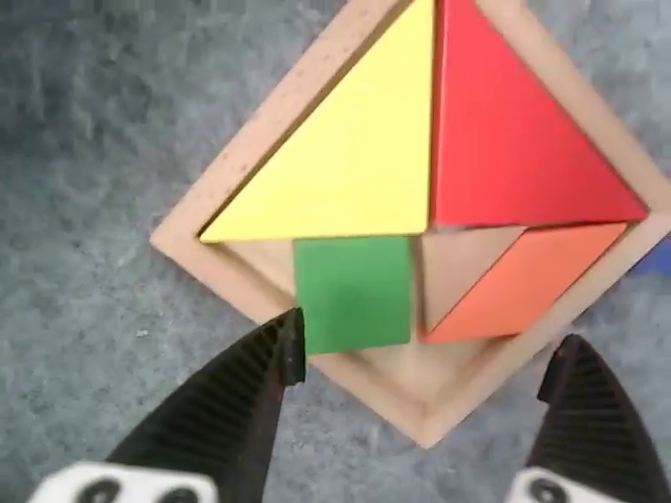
<question>Distance, the point at (304,201) to the tray at (242,166), in millimeters?</question>
<answer>20</answer>
<question>how far is it the point at (589,419) to the point at (426,252)
I need it in millimeters.</question>
<answer>69</answer>
<question>How long would a straight line from the point at (163,427) to the point at (389,315) be, in millimeters?</question>
<answer>82</answer>
<question>What is the distance between the point at (37,42) and the point at (314,112), measured point to point, in millimeters?</question>
<answer>78</answer>
<question>What's the depth of the tray at (242,166) in this frame, in millimeters?</question>
<answer>136</answer>
